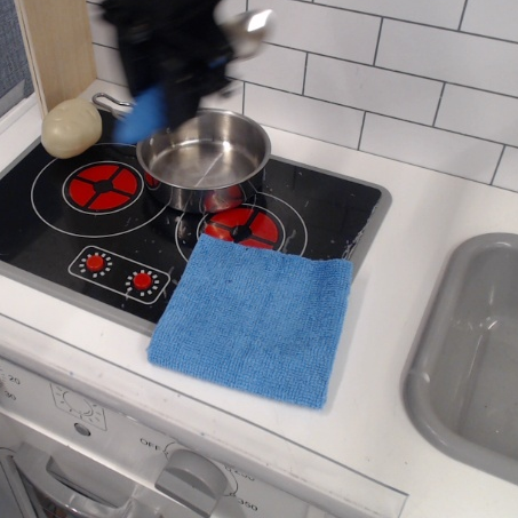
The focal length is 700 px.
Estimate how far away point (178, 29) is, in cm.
34.5
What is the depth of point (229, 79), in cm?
34.9
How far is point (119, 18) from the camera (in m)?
0.375
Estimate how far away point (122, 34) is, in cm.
37.2
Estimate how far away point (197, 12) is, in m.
0.354
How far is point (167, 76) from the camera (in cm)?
35.9
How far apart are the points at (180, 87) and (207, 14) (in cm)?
3.9
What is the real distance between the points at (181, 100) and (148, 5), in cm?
5.1
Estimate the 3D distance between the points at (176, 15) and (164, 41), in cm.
2.4
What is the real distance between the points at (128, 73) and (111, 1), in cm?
4.1
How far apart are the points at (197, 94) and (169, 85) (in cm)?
3.1
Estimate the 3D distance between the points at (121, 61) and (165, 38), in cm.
3.0
